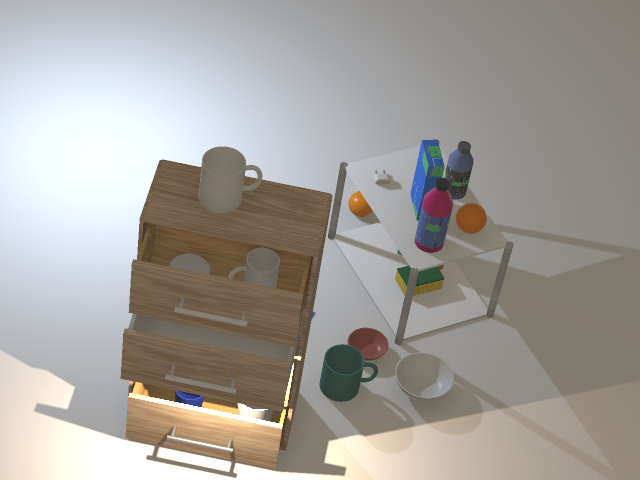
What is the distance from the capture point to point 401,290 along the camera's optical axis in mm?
4369

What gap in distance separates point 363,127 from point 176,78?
517mm

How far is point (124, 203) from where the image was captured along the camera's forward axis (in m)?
4.477

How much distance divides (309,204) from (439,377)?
0.730m

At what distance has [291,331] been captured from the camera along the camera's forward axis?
11.658ft

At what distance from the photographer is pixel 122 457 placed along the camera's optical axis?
3.940 metres

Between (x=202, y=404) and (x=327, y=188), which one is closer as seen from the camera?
(x=202, y=404)

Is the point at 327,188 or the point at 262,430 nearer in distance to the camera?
the point at 262,430

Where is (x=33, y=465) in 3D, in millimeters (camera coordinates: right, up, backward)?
(-617, -486, -3898)

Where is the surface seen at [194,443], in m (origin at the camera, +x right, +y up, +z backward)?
(-0.269, -0.437, -3.882)

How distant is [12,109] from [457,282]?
1237 millimetres

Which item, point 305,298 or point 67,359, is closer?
point 305,298

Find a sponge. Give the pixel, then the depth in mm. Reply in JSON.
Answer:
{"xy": [424, 280], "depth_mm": 4349}

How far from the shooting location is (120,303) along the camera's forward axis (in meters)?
4.248

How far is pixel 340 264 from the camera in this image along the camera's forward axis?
14.498 feet

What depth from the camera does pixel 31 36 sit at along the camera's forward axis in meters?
4.872

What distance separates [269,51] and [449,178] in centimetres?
92.0

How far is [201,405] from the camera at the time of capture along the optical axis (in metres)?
3.965
